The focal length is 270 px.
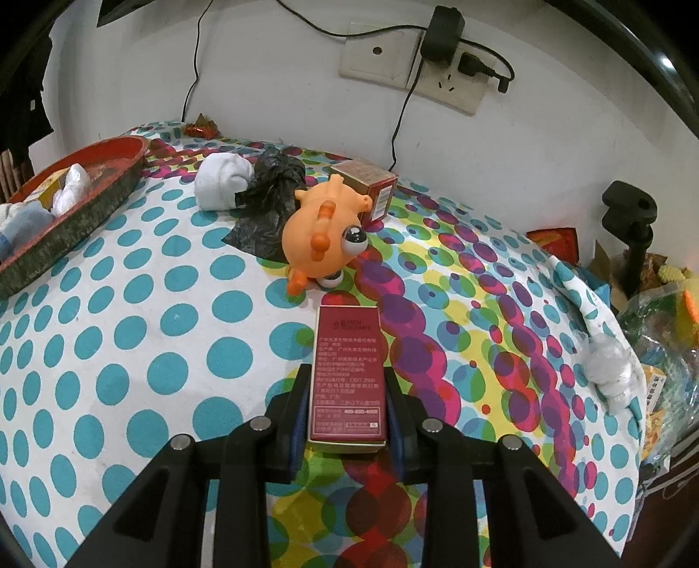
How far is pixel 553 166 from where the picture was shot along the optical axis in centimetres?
22.2

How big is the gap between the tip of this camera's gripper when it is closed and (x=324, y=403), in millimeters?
36

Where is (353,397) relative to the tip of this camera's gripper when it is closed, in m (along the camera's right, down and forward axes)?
(0.002, -0.001, -0.034)

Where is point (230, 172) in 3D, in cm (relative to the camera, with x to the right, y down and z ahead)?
(-8.7, -9.9, 17.5)

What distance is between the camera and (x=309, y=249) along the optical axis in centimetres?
13.5

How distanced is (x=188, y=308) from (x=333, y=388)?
0.337ft

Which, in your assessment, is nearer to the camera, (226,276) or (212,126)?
(226,276)

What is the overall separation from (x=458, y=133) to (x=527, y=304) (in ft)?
0.687

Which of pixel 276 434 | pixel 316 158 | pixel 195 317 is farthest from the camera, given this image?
pixel 316 158

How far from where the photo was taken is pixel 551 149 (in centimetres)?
21.0

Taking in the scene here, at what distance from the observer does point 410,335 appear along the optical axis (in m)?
0.158

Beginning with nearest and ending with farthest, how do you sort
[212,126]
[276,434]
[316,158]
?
1. [276,434]
2. [316,158]
3. [212,126]

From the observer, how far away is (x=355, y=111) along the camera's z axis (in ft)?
0.900

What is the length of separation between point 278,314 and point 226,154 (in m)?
0.148

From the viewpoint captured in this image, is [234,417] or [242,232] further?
[242,232]

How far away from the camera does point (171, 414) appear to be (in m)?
0.101

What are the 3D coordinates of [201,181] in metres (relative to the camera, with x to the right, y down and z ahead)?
(-0.111, -0.094, 0.173)

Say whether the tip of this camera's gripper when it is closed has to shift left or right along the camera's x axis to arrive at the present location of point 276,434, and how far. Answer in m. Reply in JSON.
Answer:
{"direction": "left", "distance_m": 0.023}

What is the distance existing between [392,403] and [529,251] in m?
0.295

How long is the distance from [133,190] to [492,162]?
42.2 centimetres

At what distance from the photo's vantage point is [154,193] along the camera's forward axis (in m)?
0.211

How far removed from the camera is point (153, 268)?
0.154 metres

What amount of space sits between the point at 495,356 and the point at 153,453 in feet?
0.675

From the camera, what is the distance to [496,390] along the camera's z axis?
0.141 meters

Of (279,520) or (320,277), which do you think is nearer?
(279,520)

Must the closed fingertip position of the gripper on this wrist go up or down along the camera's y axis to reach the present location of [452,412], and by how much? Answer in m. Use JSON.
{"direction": "down", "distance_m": 0.024}

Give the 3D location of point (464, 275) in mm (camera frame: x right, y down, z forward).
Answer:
(100, -22, 207)
